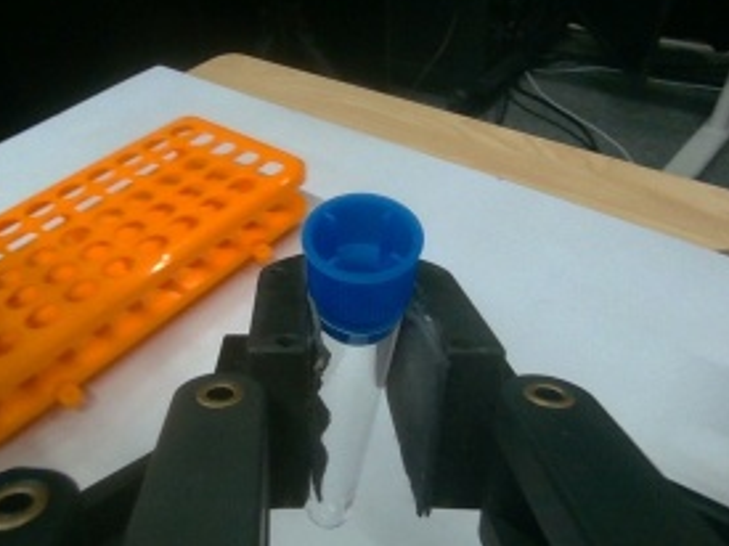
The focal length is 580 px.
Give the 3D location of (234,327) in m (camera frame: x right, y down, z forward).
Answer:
(-0.074, 0.031, 0.318)

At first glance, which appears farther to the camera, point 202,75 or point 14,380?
point 202,75

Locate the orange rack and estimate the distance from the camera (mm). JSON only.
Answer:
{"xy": [91, 269], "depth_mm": 287}

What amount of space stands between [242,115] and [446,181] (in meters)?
0.201

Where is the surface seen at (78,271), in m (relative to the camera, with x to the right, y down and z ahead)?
(-0.150, -0.001, 0.286)

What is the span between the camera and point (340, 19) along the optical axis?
5.022ft

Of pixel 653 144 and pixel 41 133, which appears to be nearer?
pixel 41 133

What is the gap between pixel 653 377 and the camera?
289 millimetres

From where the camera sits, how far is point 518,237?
1.206 feet

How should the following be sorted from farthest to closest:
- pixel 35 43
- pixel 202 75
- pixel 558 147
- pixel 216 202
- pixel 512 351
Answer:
pixel 35 43 > pixel 202 75 > pixel 558 147 > pixel 216 202 > pixel 512 351

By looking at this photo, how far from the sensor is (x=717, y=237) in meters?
0.392

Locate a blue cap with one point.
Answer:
(364, 266)

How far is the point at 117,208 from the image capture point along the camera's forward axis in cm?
32.6

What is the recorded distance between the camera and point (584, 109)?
1.747 m

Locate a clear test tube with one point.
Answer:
(348,406)

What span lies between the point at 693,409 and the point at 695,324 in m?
0.054

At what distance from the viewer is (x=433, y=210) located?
0.390 metres

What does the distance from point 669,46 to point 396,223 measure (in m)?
2.222

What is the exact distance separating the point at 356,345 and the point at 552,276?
11.25 inches

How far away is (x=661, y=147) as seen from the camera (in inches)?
62.24
